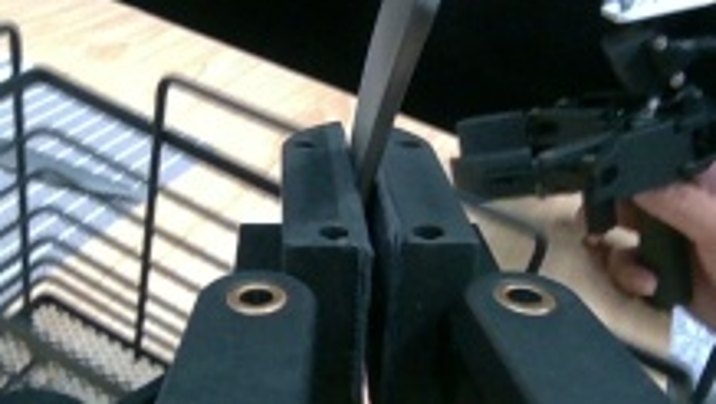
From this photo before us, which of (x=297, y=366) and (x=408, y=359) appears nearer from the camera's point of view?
(x=297, y=366)

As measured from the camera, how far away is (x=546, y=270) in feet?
1.377

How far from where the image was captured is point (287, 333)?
67mm

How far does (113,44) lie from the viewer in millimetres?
528

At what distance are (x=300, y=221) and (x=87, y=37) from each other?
50.2 centimetres

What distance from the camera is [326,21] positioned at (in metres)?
1.337

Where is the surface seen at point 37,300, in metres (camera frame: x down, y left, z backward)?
(0.044, 0.144, -0.307)

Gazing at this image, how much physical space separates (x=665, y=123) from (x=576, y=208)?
13.4 cm

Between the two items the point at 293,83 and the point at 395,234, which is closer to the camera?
the point at 395,234

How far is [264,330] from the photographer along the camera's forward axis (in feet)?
0.220

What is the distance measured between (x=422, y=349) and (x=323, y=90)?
0.471 meters

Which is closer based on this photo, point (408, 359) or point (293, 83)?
point (408, 359)

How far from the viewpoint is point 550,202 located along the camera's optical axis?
483 mm

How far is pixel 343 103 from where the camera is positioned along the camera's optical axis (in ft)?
1.747

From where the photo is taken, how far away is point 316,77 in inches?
55.06

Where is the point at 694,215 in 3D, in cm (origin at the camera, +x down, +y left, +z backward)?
(0.6, -16.2, -36.5)

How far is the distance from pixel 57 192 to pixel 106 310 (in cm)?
9.3
